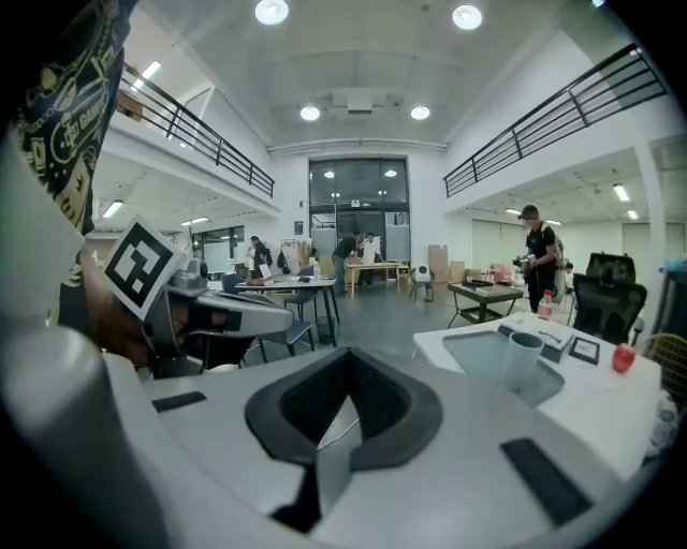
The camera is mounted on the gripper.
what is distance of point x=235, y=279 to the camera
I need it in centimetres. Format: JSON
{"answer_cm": 194.1}
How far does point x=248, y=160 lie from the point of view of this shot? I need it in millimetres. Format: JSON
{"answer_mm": 3359}
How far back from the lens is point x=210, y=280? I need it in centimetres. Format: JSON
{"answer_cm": 531.5}
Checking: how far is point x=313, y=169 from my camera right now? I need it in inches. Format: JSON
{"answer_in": 205.5}
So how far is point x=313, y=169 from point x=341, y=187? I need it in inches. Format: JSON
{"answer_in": 49.1}
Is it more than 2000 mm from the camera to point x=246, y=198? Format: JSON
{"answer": true}
